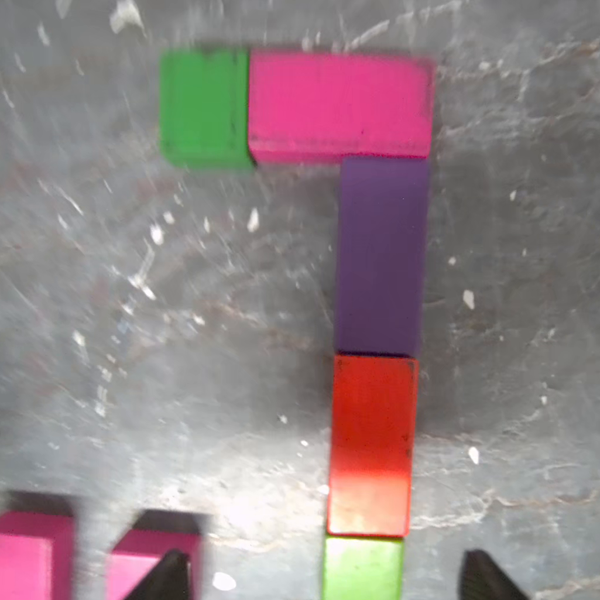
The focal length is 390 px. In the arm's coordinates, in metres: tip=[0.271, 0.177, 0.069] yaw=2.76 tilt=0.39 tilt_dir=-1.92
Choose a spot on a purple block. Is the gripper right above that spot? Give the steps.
Purple block: pixel (384, 187)
Spot straight below the gripper: (335, 485)
Error right in the image ≈ 0.016 m
Error up in the image ≈ 0.097 m
Image right, in the arm's axes = (cos(yaw), sin(yaw)) = (cos(2.76), sin(2.76)) = (-0.928, 0.372)
Image up, in the arm's axes = (-sin(yaw), cos(yaw)) = (-0.372, -0.928)
Move = error right * image right + error up * image up = 0.016 * (-0.928, 0.372) + 0.097 * (-0.372, -0.928) = (-0.051, -0.084) m
Goal = tip + move = (0.271, 0.177) + (-0.051, -0.084) = (0.220, 0.093) m
Length of the move = sqrt((-0.051)^2 + (-0.084)^2) = 0.098 m
Lined up (within 0.02 m)? 0.098 >= 0.02, so no
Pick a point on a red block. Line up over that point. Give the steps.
Red block: pixel (373, 381)
Spot straight below the gripper: (335, 485)
Error right in the image ≈ 0.013 m
Error up in the image ≈ 0.035 m
Image right, in the arm's axes = (cos(yaw), sin(yaw)) = (cos(2.76), sin(2.76)) = (-0.928, 0.372)
Image up, in the arm's axes = (-sin(yaw), cos(yaw)) = (-0.372, -0.928)
Move = error right * image right + error up * image up = 0.013 * (-0.928, 0.372) + 0.035 * (-0.372, -0.928) = (-0.025, -0.028) m
Goal = tip + move = (0.271, 0.177) + (-0.025, -0.028) = (0.246, 0.149) m
Length of the move = sqrt((-0.025)^2 + (-0.028)^2) = 0.038 m
Lined up before the move (within 0.02 m)? 0.038 >= 0.02, so no
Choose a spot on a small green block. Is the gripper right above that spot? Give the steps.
Small green block: pixel (205, 79)
Spot straight below the gripper: (335, 485)
Error right in the image ≈ -0.043 m
Error up in the image ≈ 0.128 m
Image right, in the arm's axes = (cos(yaw), sin(yaw)) = (cos(2.76), sin(2.76)) = (-0.928, 0.372)
Image up, in the arm's axes = (-sin(yaw), cos(yaw)) = (-0.372, -0.928)
Move = error right * image right + error up * image up = -0.043 * (-0.928, 0.372) + 0.128 * (-0.372, -0.928) = (-0.008, -0.135) m
Goal = tip + move = (0.271, 0.177) + (-0.008, -0.135) = (0.263, 0.042) m
Length of the move = sqrt((-0.008)^2 + (-0.135)^2) = 0.135 m
Lined up (within 0.02 m)? 0.135 >= 0.02, so no
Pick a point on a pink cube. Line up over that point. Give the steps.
Pink cube: pixel (334, 106)
Spot straight below the gripper: (335, 485)
Error right in the image ≈ -0.001 m
Error up in the image ≈ 0.120 m
Image right, in the arm's axes = (cos(yaw), sin(yaw)) = (cos(2.76), sin(2.76)) = (-0.928, 0.372)
Image up, in the arm's axes = (-sin(yaw), cos(yaw)) = (-0.372, -0.928)
Move = error right * image right + error up * image up = -0.001 * (-0.928, 0.372) + 0.120 * (-0.372, -0.928) = (-0.044, -0.112) m
Goal = tip + move = (0.271, 0.177) + (-0.044, -0.112) = (0.227, 0.065) m
Length of the move = sqrt((-0.044)^2 + (-0.112)^2) = 0.120 m
Lined up before the move (within 0.02 m)? 0.120 >= 0.02, so no
